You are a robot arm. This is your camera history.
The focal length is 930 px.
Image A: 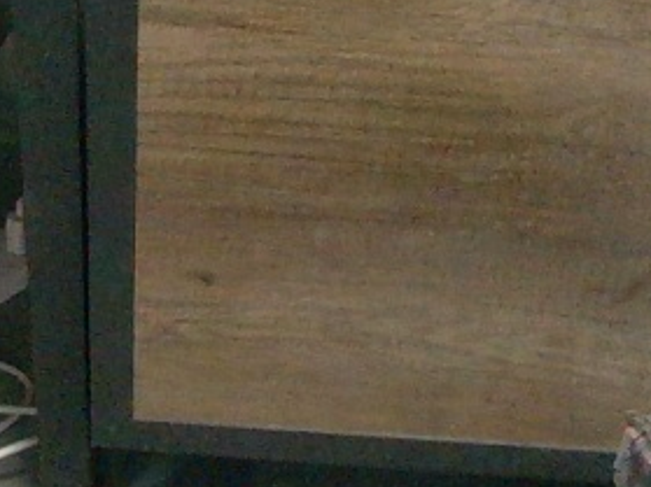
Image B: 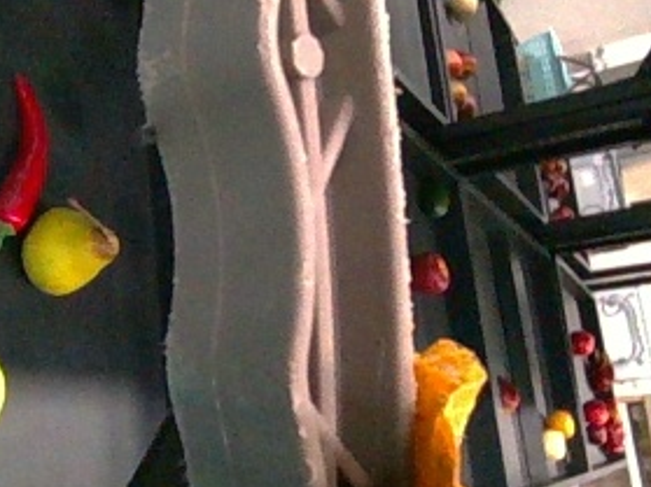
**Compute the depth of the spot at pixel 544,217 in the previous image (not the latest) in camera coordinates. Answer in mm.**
about 569 millimetres

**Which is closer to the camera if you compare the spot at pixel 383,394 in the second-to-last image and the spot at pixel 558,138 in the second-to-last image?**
the spot at pixel 558,138 in the second-to-last image

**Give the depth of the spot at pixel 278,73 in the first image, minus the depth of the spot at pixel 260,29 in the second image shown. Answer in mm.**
439 millimetres

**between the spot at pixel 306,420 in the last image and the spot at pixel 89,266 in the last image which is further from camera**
the spot at pixel 89,266 in the last image

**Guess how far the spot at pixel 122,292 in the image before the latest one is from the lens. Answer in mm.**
about 588 millimetres

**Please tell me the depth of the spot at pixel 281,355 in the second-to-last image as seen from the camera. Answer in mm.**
about 621 millimetres

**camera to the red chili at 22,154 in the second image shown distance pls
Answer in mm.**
about 728 millimetres

